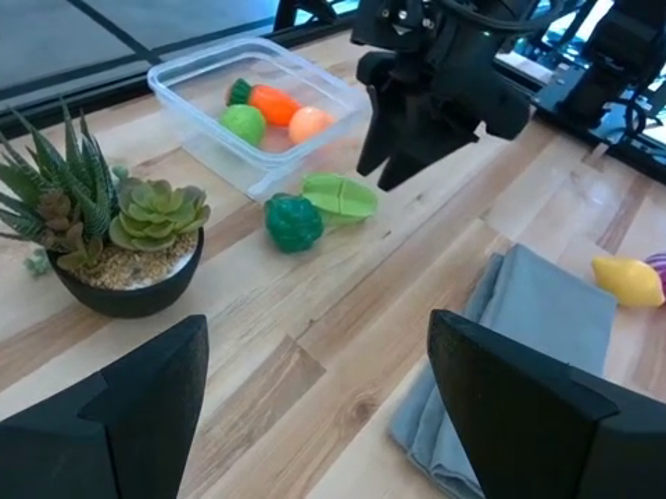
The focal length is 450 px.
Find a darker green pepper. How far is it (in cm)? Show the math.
Location: (293, 219)
Endpoints: (269, 200), (312, 244)
Span in pixels = √((312 - 269)² + (244 - 200)²) = 62 px
Real span ≈ 5.2 cm
Distance = focal length × real span / span in pixels = 450 × 5.2 / 62 = 37.7 cm
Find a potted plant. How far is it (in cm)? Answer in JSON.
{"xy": [114, 228], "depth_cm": 28.3}
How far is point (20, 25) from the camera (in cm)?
223.7
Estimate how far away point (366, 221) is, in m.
0.442
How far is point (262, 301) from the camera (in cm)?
35.8
